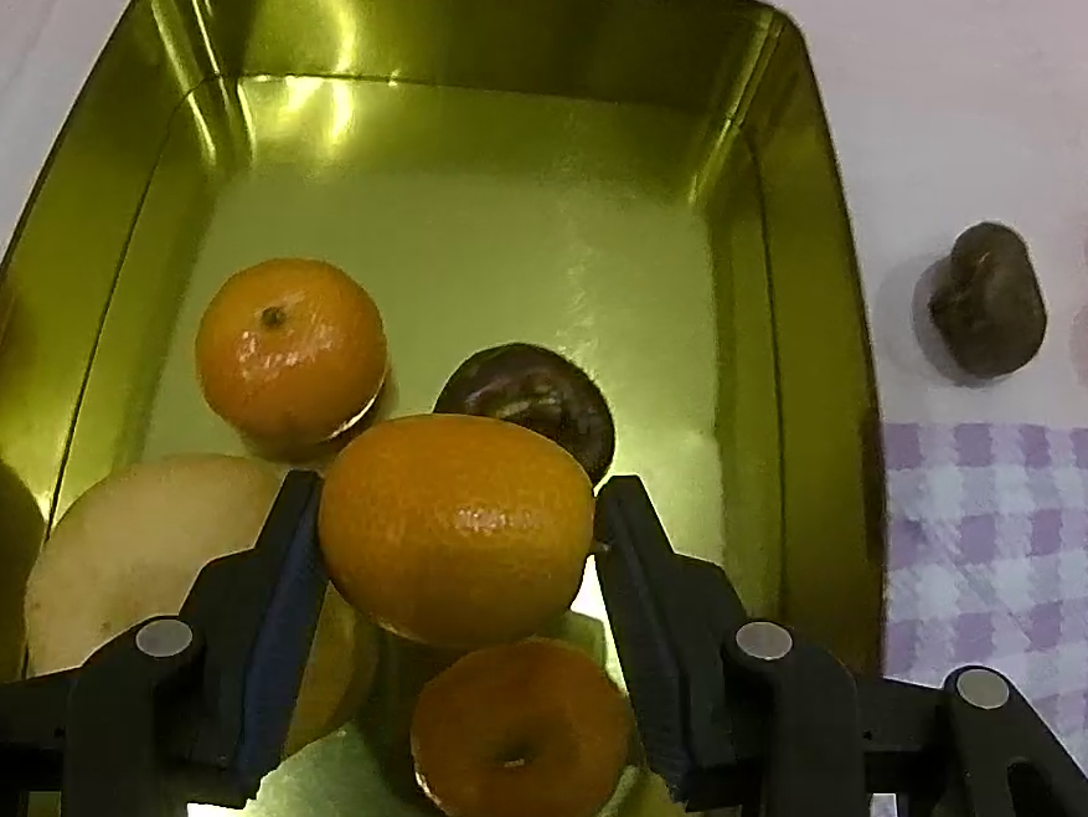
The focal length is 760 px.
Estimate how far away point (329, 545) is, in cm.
10.4
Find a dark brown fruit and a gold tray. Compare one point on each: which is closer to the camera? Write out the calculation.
Dark brown fruit: at (529, 386), depth ≈ 15.5 cm
Gold tray: at (597, 168), depth ≈ 20.6 cm
Compare the depths: 15.5 < 20.6
Closer to the camera: dark brown fruit
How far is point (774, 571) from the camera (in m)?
0.158
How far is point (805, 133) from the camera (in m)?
0.164
